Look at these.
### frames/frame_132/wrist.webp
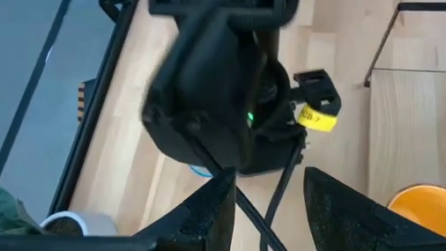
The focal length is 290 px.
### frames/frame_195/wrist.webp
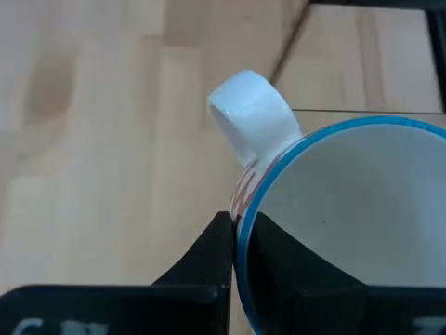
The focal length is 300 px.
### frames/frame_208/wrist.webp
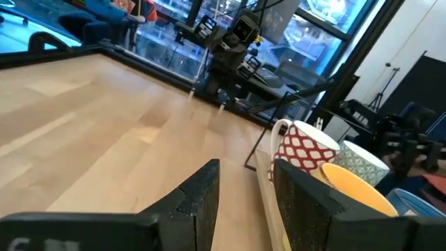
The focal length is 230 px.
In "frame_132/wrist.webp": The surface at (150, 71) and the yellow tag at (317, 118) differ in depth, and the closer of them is the yellow tag at (317, 118).
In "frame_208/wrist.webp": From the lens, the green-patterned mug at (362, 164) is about 33.8 centimeters away.
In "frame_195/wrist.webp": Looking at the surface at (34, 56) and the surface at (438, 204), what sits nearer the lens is the surface at (438, 204).
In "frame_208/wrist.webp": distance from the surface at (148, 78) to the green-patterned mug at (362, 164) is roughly 61.1 centimeters
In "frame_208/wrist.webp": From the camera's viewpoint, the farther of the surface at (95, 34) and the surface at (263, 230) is the surface at (95, 34).
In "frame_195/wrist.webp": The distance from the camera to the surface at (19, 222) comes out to 28.2 centimeters.
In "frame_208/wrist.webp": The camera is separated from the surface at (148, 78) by 70.1 centimeters.
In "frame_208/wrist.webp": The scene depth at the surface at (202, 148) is 47.6 centimeters.
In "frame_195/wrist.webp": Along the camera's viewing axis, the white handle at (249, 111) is 10.7 centimeters out.
